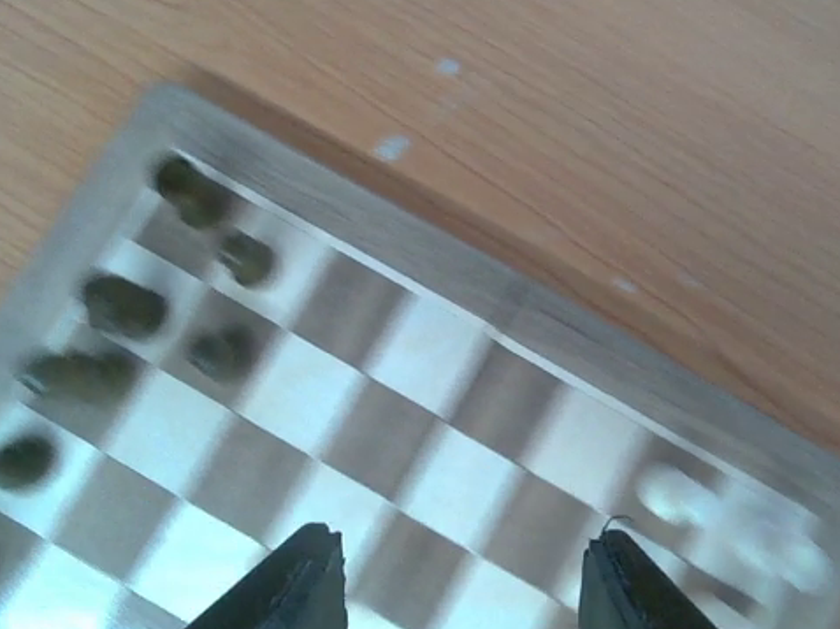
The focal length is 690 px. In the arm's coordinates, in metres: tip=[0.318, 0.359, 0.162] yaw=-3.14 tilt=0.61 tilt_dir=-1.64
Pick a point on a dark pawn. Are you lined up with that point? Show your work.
Dark pawn: pixel (202, 202)
Going straight down, the gripper lands at: (452, 492)
Offset right in the picture ~ -0.077 m
Offset up in the picture ~ 0.087 m
Picture right, in the arm's axes = (cos(yaw), sin(yaw)) = (cos(-3.14), sin(-3.14)) = (-1.000, -0.002)
Picture up, in the arm's axes = (-sin(yaw), cos(yaw)) = (0.002, -1.000)
Move = offset right * picture right + offset up * picture up = -0.077 * (-1.000, -0.002) + 0.087 * (0.002, -1.000) = (0.077, -0.087) m
New position = tip + move = (0.318, 0.359) + (0.077, -0.087) = (0.395, 0.272) m
Distance to move = sqrt(0.077**2 + (-0.087)**2) = 0.116 m
Lined up (within 0.02 m)? 0.116 >= 0.02, so no
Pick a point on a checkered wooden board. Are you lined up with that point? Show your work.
Checkered wooden board: pixel (389, 420)
Going straight down, the gripper lands at: (452, 492)
Offset right in the picture ~ -0.020 m
Offset up in the picture ~ 0.022 m
Picture right, in the arm's axes = (cos(yaw), sin(yaw)) = (cos(-3.14), sin(-3.14)) = (-1.000, -0.002)
Picture up, in the arm's axes = (-sin(yaw), cos(yaw)) = (0.002, -1.000)
Move = offset right * picture right + offset up * picture up = -0.020 * (-1.000, -0.002) + 0.022 * (0.002, -1.000) = (0.020, -0.022) m
New position = tip + move = (0.318, 0.359) + (0.020, -0.022) = (0.338, 0.337) m
Distance to move = sqrt(0.020**2 + (-0.022)**2) = 0.030 m
Lined up (within 0.02 m)? 0.030 >= 0.02, so no
